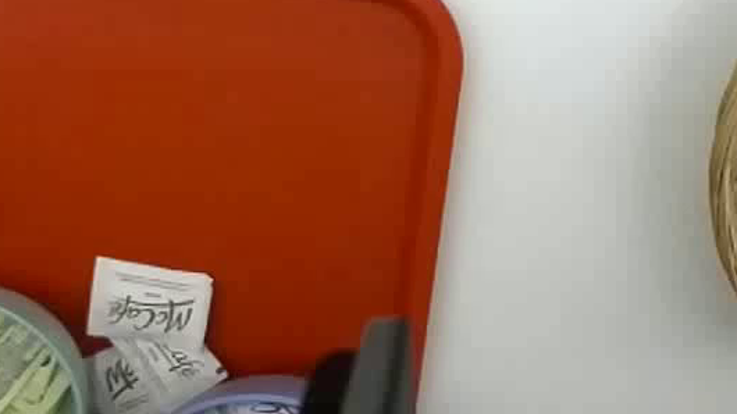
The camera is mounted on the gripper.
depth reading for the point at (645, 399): 545mm
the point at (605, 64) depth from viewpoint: 496mm
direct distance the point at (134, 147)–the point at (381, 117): 125mm
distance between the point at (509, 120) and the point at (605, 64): 55mm
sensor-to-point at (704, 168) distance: 506mm
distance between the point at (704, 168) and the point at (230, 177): 241mm
